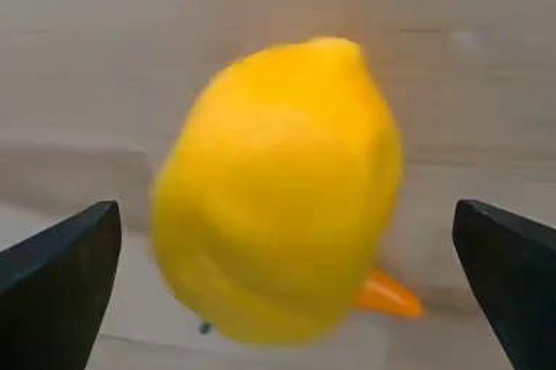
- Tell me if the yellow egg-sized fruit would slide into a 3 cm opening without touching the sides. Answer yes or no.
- no
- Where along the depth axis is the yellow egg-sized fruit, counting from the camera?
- approximately 7.8 cm
